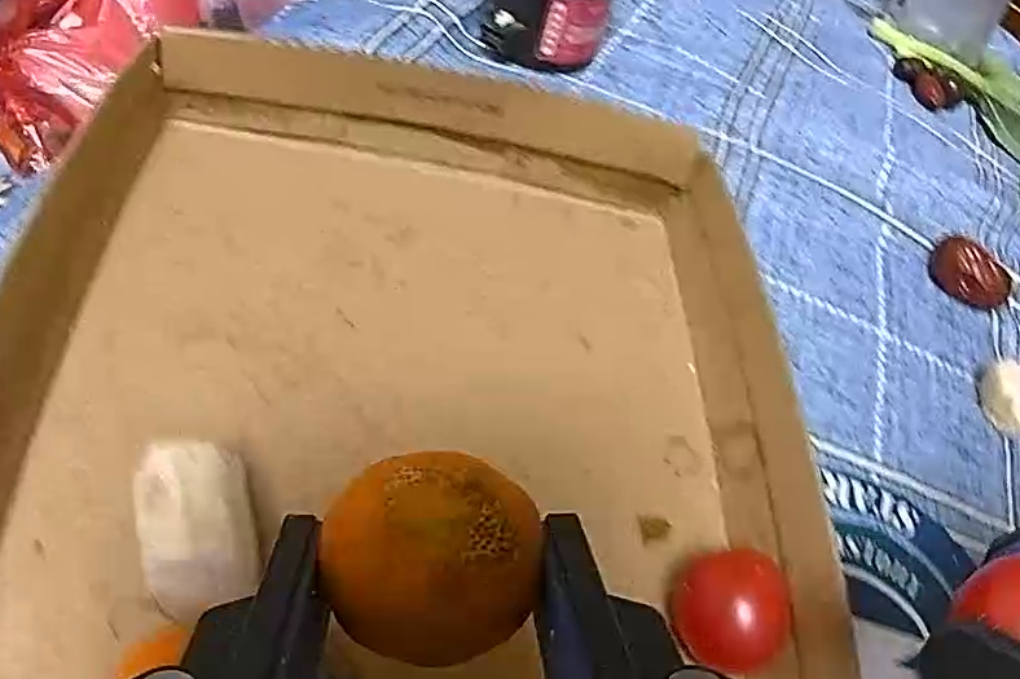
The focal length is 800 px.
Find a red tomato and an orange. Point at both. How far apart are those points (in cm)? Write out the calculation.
Red tomato: at (729, 607), depth ≈ 17.2 cm
Orange: at (427, 549), depth ≈ 10.1 cm
Gap across the image ≈ 8.0 cm
Depth gap = 17.2 - 10.1 = 7.1 cm
Distance = √(gap across the image² + depth gap²) = √(8.0² + 7.1²) = 10.7 cm
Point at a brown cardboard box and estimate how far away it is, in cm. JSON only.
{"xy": [320, 263], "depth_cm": 24.4}
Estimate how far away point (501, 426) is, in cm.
22.0
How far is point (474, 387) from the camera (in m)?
0.226
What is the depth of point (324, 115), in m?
0.272
